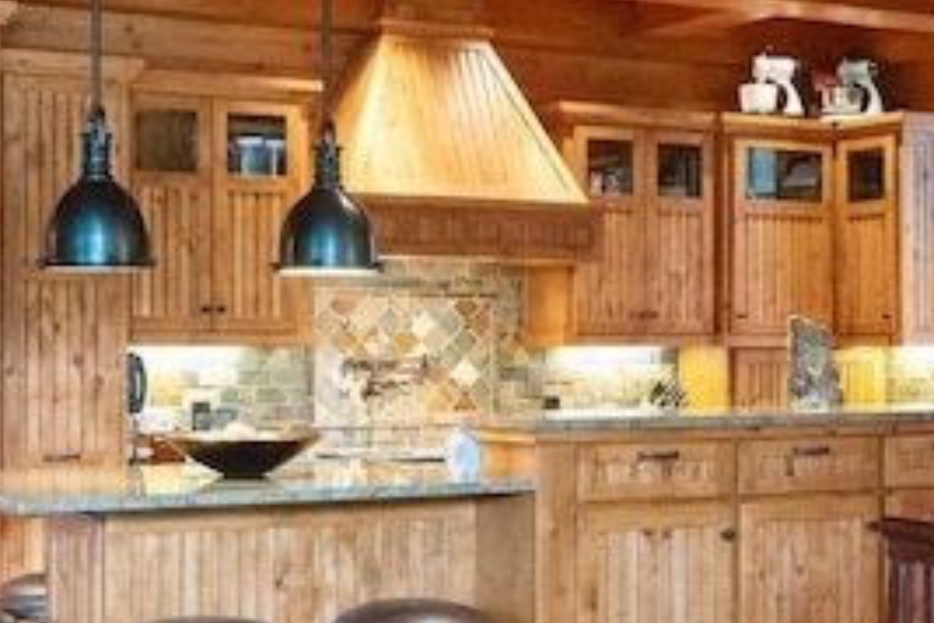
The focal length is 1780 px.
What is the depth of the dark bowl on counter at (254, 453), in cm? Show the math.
Edges: (172, 440), (317, 438)
Actual span ≈ 37.4 cm
Span in the image = √((317 − 172)² + (440 − 438)²) = 145 px
Depth = focal length × actual span / span in the image = 1780 × 37.4 / 145 = 459.1 cm
